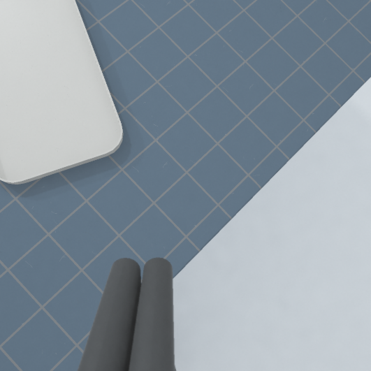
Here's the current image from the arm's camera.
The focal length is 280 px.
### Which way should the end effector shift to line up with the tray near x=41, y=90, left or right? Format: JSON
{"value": "left"}

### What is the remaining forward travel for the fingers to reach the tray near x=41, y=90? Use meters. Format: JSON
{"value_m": 0.27}

